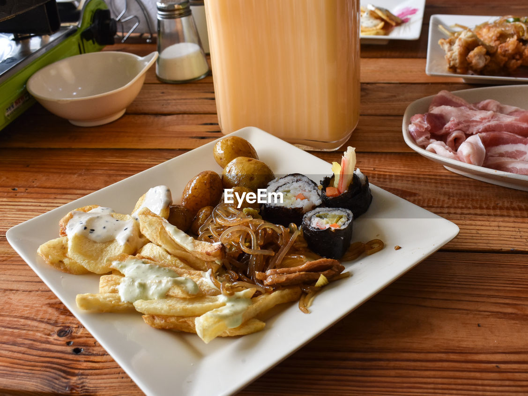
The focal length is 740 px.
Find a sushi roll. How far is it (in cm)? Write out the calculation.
Pixel: (346, 186)
Edge pixels: (344, 153), (354, 217)
Span in pixels = √((354 − 344)² + (217 − 153)²) = 65 px
Real span ≈ 5.4 cm
Depth = focal length × real span / span in pixels = 740 × 5.4 / 65 = 61.5 cm
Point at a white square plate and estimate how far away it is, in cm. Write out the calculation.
Pixel: (284, 329)
Edge pixels: (68, 304), (456, 232)
Span in pixels = √((456 − 68)² + (304 − 232)²) = 395 px
Real span ≈ 28.5 cm
Depth = focal length × real span / span in pixels = 740 × 28.5 / 395 = 53.4 cm
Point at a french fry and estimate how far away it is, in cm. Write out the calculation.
Pixel: (190, 325)
Edge pixels: (144, 320), (261, 329)
Span in pixels = √((261 − 144)² + (329 − 320)²) = 117 px
Real span ≈ 8.2 cm
Depth = focal length × real span / span in pixels = 740 × 8.2 / 117 = 51.9 cm
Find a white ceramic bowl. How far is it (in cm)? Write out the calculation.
Pixel: (90, 85)
Edge pixels: (34, 96), (155, 60)
Span in pixels = √((155 − 34)² + (96 − 60)²) = 126 px
Real span ≈ 14.9 cm
Depth = focal length × real span / span in pixels = 740 × 14.9 / 126 = 87.5 cm
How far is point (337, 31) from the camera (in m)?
0.68
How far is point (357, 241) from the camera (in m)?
0.60
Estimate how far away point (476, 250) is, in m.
0.62
